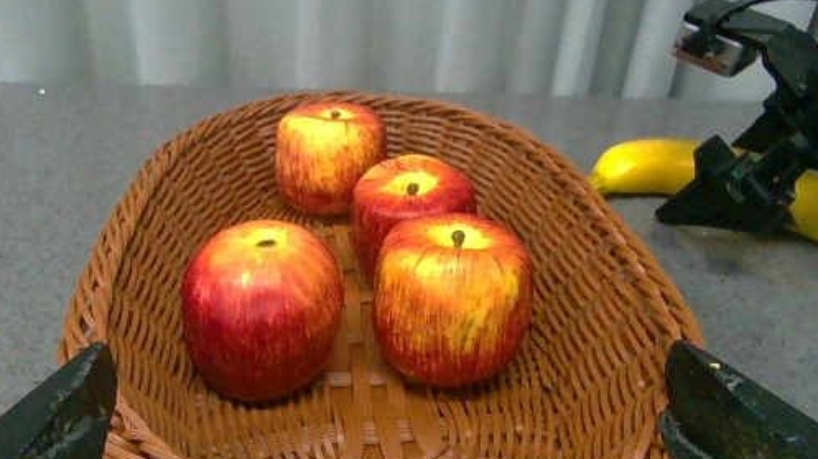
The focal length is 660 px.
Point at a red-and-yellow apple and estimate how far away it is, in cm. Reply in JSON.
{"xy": [264, 283], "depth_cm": 25.6}
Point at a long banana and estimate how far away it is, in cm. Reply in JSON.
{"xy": [655, 165], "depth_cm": 47.7}
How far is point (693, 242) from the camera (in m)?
0.43
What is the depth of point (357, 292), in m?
0.36
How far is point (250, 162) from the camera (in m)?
0.43
